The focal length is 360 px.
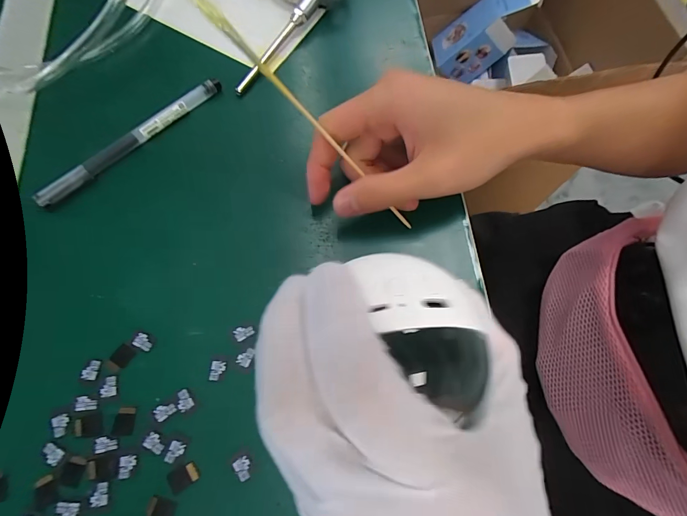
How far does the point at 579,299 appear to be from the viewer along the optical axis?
343mm

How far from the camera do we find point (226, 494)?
0.628 feet

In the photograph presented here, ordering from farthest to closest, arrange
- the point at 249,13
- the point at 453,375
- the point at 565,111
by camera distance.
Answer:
1. the point at 249,13
2. the point at 565,111
3. the point at 453,375

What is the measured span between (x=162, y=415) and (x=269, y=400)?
137mm

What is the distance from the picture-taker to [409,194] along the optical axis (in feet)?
0.691

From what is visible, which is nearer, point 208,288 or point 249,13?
point 208,288

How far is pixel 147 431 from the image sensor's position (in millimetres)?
201

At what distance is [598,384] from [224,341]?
1.031 feet

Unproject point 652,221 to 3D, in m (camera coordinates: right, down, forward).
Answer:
(0.321, -0.038, 0.377)

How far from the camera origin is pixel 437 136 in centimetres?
19.5

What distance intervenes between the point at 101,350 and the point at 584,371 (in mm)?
379

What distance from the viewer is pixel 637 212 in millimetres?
427

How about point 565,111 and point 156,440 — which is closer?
point 156,440

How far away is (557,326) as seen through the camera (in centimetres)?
35.9

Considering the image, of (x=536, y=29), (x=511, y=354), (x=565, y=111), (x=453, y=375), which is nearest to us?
(x=453, y=375)

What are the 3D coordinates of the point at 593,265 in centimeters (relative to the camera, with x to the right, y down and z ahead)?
(23.7, 0.7, 34.4)

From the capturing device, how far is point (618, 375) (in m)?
0.302

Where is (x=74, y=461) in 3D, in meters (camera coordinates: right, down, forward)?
(-0.145, 0.110, 0.196)

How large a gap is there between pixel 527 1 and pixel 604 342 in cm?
81.5

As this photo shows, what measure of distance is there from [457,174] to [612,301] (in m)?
0.211

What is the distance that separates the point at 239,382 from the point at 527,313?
1.034 feet

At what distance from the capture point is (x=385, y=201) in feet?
0.699
